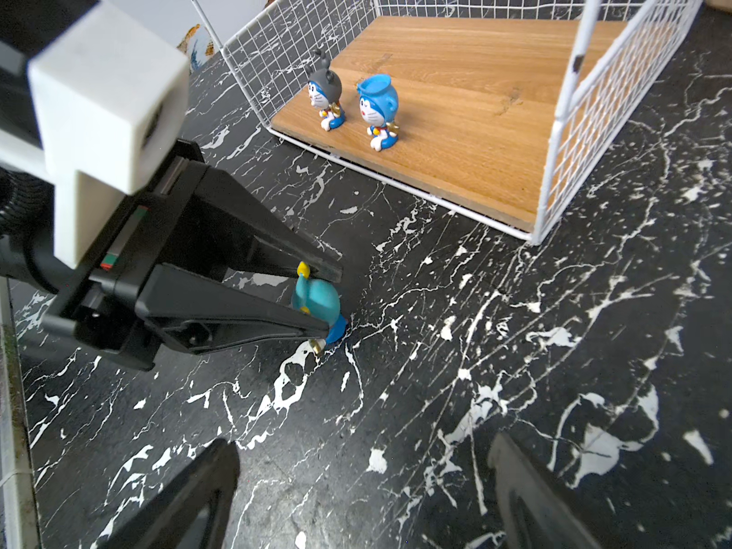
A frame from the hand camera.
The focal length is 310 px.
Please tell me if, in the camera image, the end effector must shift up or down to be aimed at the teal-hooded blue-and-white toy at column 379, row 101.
up
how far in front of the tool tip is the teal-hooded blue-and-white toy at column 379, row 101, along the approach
about 0.183 m
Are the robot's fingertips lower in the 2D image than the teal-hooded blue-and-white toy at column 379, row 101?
yes
